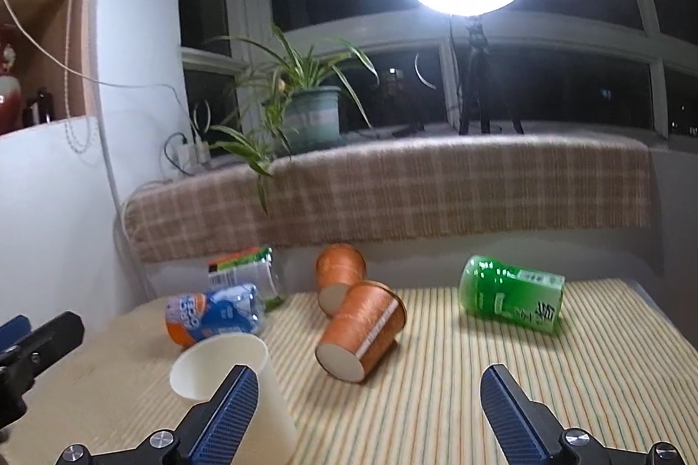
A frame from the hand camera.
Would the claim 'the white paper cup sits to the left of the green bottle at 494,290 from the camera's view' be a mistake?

no

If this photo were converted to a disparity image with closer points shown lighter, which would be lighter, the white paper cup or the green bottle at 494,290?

the white paper cup

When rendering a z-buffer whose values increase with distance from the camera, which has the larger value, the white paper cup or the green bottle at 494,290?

the green bottle

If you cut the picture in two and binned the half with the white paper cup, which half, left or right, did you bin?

left

